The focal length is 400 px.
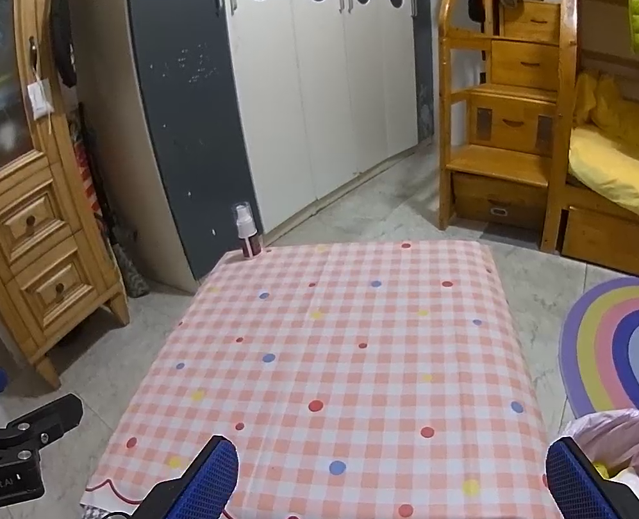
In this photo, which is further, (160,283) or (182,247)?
(160,283)

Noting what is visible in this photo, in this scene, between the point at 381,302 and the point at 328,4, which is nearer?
the point at 381,302

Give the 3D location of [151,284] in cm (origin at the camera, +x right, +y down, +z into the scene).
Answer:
(-73.1, 7.8, 160.7)

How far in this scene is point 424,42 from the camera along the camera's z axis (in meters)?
2.381

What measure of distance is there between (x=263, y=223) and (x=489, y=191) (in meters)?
0.929

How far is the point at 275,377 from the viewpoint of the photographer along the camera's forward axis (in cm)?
42.3

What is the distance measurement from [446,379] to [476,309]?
0.131 m

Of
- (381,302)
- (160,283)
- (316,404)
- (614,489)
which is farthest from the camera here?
(160,283)

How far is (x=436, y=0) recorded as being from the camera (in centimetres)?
228.3

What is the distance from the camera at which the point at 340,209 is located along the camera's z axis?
193.4 centimetres

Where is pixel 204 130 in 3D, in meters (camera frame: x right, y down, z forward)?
(-0.407, -0.456, 1.291)

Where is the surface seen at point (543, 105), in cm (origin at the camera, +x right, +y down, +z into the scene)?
(89.2, -69.9, 138.8)

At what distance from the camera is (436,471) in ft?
0.937

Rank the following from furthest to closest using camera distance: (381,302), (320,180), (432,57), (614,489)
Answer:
(432,57)
(320,180)
(381,302)
(614,489)

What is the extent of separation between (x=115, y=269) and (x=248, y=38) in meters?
0.983

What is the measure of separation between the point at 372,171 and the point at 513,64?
3.298 ft

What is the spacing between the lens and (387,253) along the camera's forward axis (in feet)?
2.044

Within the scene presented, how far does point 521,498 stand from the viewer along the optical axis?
0.245 meters

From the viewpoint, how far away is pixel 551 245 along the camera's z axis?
1310mm

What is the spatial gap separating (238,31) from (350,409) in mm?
1405

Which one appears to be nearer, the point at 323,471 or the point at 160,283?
the point at 323,471

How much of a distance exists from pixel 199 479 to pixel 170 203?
1.275 metres

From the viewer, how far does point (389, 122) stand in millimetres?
2273
